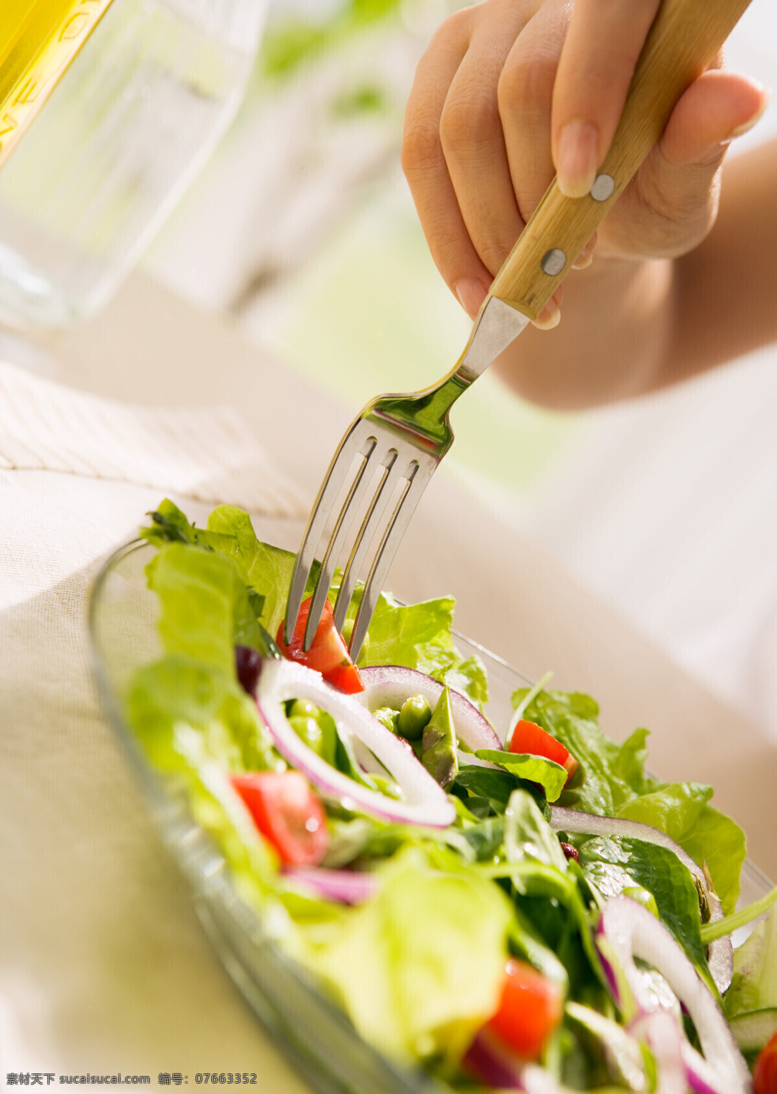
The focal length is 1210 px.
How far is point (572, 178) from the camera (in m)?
0.312
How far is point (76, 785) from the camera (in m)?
0.279
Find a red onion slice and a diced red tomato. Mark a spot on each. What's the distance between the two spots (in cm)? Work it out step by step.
Red onion slice: pixel (359, 729), depth ≈ 30.3 cm
Diced red tomato: pixel (323, 650), depth ≈ 33.4 cm
Gap in the image plane ≈ 2.0 cm
Depth gap = 33.4 - 30.3 = 3.1 cm
Straight-line distance = √(gap in the image plane² + depth gap²) = √(2.0² + 3.1²) = 3.7 cm
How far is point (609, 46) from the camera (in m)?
0.305
